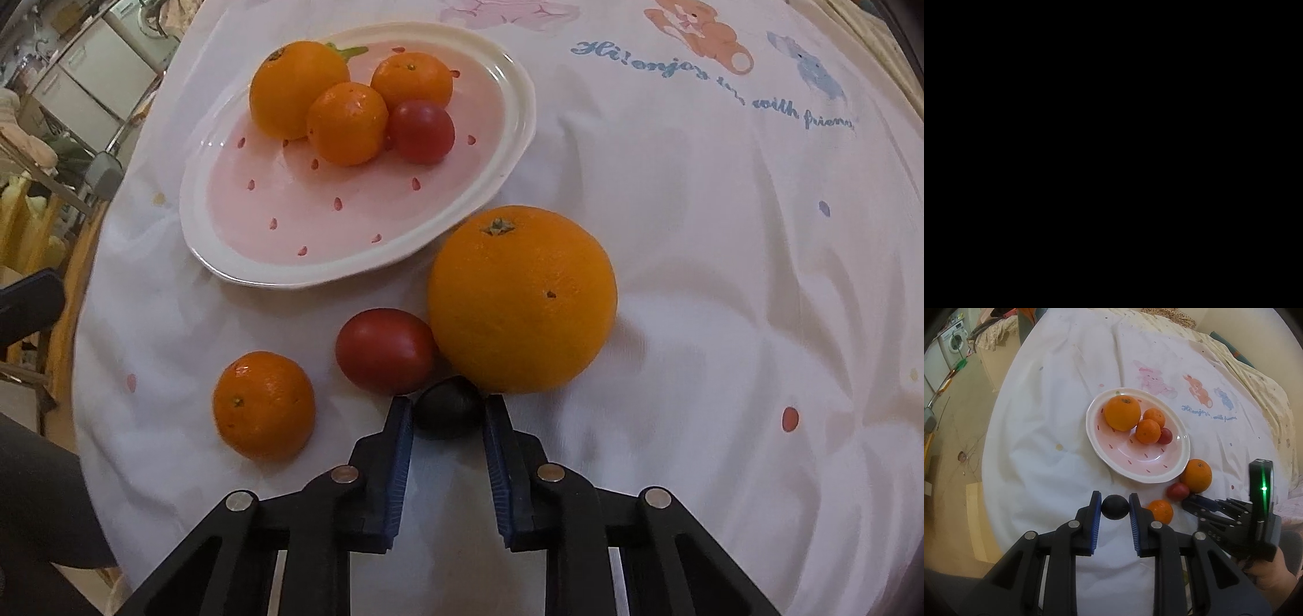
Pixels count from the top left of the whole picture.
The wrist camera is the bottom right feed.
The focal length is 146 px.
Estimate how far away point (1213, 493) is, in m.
0.241
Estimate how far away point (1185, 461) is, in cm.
23.6
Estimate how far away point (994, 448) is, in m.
0.190
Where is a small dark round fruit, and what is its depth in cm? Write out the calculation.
Pixel: (1115, 508)
Endpoints: (1111, 520), (1119, 495)
Apparent size = sqrt((1119 - 1111)^2 + (520 - 495)^2) = 26 px
Physical size: about 2.0 cm
Distance from the camera = focal length * physical size / apparent size = 146 * 2.0 / 26 = 11.2 cm
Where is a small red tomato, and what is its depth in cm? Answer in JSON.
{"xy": [1165, 436], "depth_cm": 25.1}
